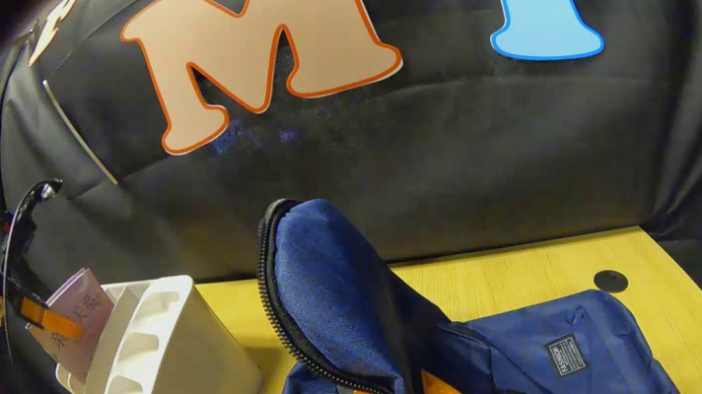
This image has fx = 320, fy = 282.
Question: In this image, is the blue schoolbag @ (580, 384) over 34 cm away from the camera?
(1) Yes (2) No
Answer: (2) No

Question: which is nearer, the bookshelf @ (175, 364) or pixel (512, 130)
(1) the bookshelf @ (175, 364) (2) pixel (512, 130)
Answer: (1) the bookshelf @ (175, 364)

Question: Looking at this photo, what's the depth of pixel (486, 75)?
(1) 17.3 cm (2) 72.5 cm (3) 35.4 cm
Answer: (3) 35.4 cm

Question: When you look at this picture and think about how far things are from the camera, which would you say is nearer, pixel (428, 67) or pixel (254, 124)?
(1) pixel (254, 124) (2) pixel (428, 67)
Answer: (2) pixel (428, 67)

Question: For this image, is pixel (491, 376) less than 50 cm away from the camera?
(1) No (2) Yes
Answer: (2) Yes

Question: What's the depth to pixel (528, 375)?
(1) 10.9 cm (2) 21.9 cm
Answer: (2) 21.9 cm

